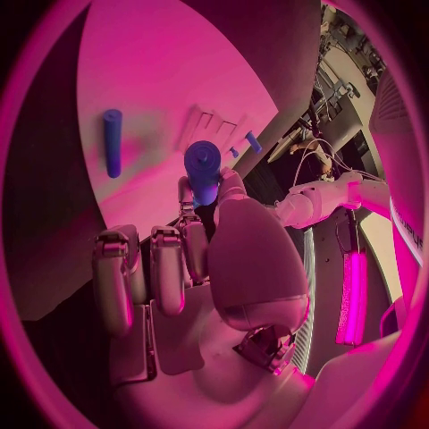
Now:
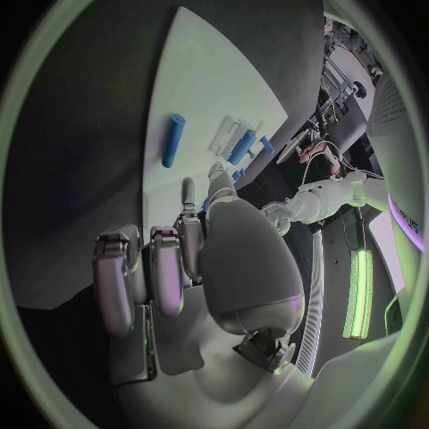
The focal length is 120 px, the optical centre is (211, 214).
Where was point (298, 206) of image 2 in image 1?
[289, 210]
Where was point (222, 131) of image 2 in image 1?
[190, 125]
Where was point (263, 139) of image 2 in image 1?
[248, 136]
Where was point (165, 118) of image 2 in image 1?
[101, 117]
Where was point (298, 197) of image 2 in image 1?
[288, 200]
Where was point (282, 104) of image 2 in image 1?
[271, 95]
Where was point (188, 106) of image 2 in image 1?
[130, 97]
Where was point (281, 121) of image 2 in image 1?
[271, 116]
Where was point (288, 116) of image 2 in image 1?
[278, 111]
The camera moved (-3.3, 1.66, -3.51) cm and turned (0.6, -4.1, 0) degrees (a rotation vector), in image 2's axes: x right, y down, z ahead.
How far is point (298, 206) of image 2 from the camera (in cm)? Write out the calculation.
In image 1: (289, 210)
Lens distortion: too large to triangulate
Estimated depth ≈ 32.7 cm
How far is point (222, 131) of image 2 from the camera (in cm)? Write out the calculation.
In image 1: (190, 125)
Lens distortion: too large to triangulate
Estimated depth ≈ 16.2 cm
